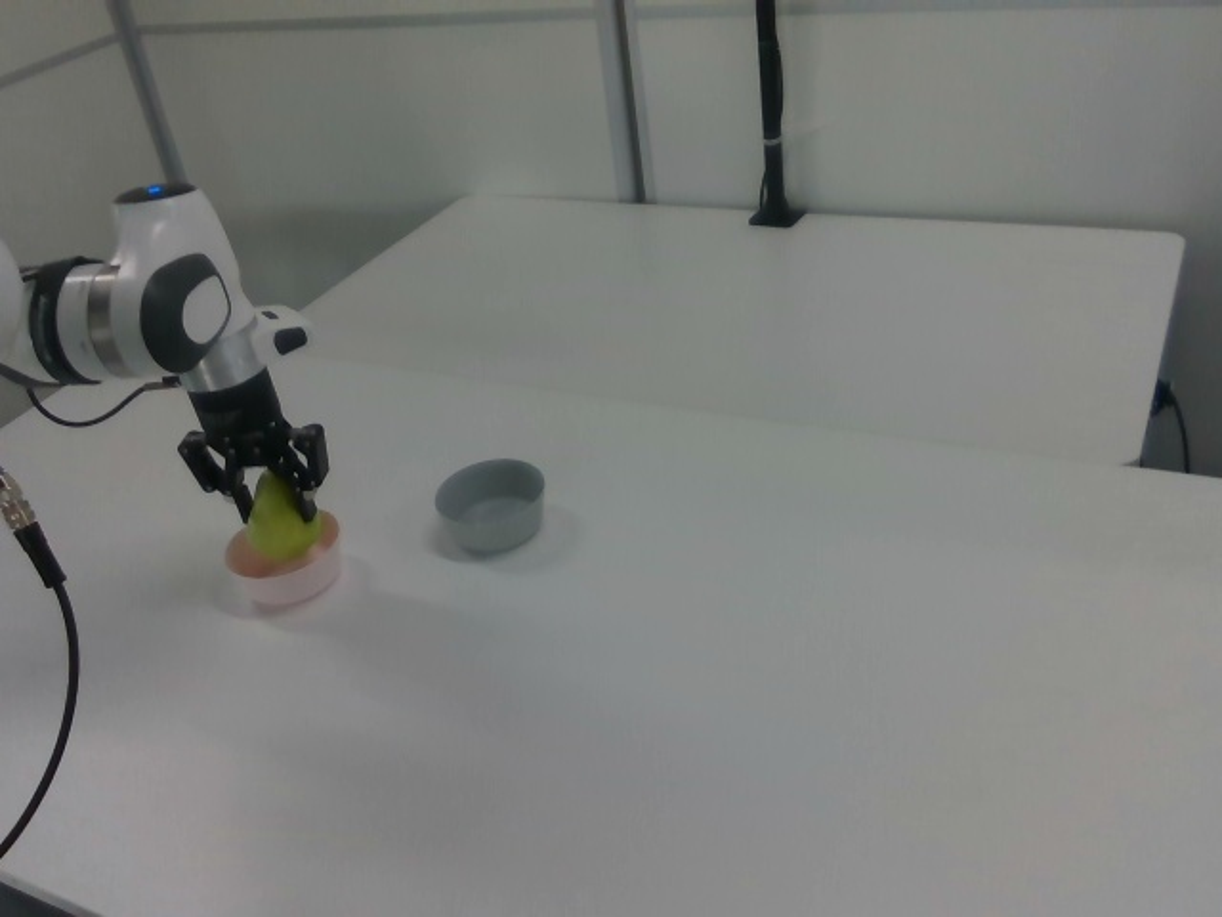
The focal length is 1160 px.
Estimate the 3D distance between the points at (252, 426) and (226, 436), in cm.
2.6
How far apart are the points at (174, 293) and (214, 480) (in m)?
0.286
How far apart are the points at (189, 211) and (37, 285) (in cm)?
13.4
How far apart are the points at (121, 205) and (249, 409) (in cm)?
21.4
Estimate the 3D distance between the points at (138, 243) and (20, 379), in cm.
15.3
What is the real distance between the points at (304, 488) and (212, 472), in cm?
10.2
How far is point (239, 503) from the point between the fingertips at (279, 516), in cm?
4.2
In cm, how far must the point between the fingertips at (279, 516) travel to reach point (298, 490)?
5.7
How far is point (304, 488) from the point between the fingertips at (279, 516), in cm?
5.9
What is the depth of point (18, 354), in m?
0.925
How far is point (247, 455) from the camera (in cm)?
113.2
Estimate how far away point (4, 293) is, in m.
0.720
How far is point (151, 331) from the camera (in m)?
0.915
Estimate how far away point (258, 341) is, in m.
1.059
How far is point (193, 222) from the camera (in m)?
0.978
